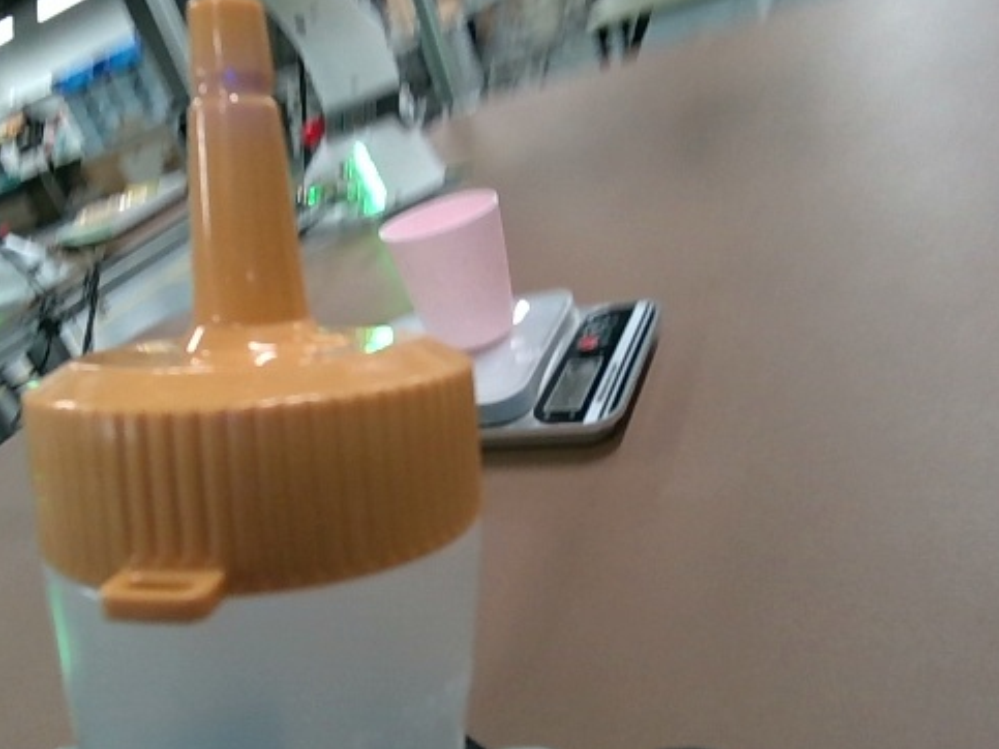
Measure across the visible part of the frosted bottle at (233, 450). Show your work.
True size ≈ 5.0 cm
Opposite edges: (29, 450), (480, 450)
Size in pixels = 480 - 29 = 451 px
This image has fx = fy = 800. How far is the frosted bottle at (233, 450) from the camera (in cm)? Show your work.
Distance = focal length * true size / size in pixels = 800 * 5.0 / 451 = 8.9 cm
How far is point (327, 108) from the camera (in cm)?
105.9
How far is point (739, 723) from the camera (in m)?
0.266
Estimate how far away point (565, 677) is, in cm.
31.0
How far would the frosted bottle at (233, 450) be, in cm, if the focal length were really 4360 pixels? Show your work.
Distance = focal length * true size / size in pixels = 4360 * 5.0 / 451 = 48.3 cm
